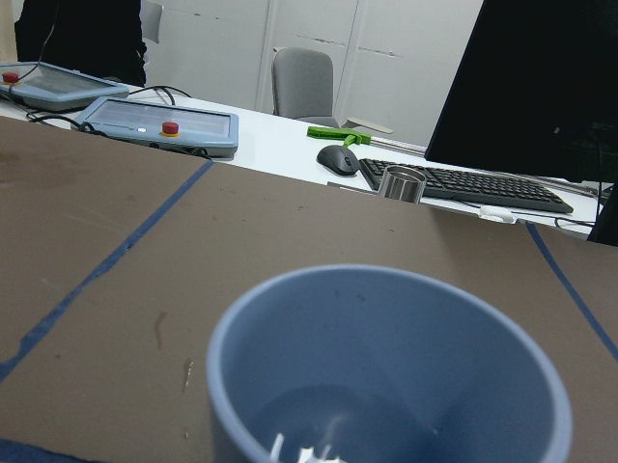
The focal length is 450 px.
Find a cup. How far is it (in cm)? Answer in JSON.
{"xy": [402, 183], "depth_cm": 57.8}
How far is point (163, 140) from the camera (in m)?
0.79
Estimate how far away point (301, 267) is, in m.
0.38
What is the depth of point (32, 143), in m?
0.50
